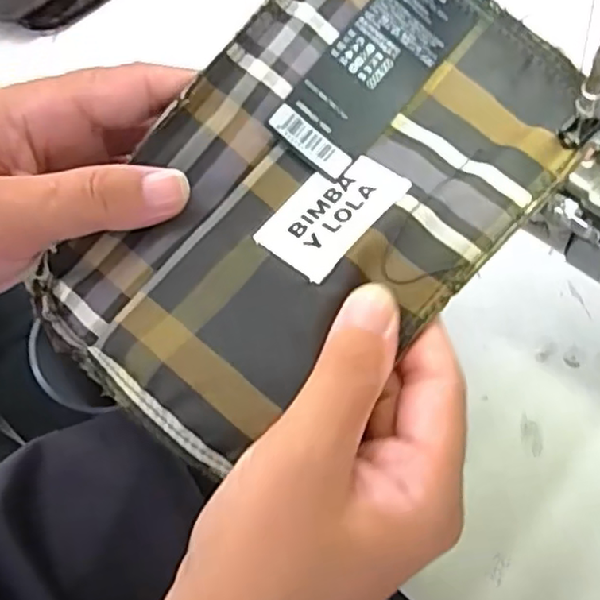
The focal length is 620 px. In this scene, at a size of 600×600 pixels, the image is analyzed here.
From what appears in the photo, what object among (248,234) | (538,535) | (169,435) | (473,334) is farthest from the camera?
(473,334)

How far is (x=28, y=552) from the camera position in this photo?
419 millimetres

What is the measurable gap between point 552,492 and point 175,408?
196mm

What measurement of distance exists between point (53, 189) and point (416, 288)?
13.0 cm

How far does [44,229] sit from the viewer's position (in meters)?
0.232

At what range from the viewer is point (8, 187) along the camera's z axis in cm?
23.1

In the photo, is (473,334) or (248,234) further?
(473,334)

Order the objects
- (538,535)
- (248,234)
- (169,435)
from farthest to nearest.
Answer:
(538,535) → (248,234) → (169,435)

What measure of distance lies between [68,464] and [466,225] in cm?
35.0

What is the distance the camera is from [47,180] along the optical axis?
23.3cm

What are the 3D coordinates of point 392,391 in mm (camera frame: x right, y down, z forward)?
(32, 32, 211)

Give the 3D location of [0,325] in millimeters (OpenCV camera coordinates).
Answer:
(-626, 62, 1388)

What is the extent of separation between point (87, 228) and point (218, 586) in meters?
0.134

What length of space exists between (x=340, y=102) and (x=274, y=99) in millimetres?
25

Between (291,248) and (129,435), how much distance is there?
28.4 centimetres

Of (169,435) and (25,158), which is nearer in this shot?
(169,435)

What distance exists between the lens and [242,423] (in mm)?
206

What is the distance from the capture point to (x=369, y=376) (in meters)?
0.190

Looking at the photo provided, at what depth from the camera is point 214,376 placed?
8.36 inches

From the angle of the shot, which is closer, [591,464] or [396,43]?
[396,43]

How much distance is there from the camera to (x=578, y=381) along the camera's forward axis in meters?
0.325

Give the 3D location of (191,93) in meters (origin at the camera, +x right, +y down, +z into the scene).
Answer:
(-0.039, -0.075, 0.252)

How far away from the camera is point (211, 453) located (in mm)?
208
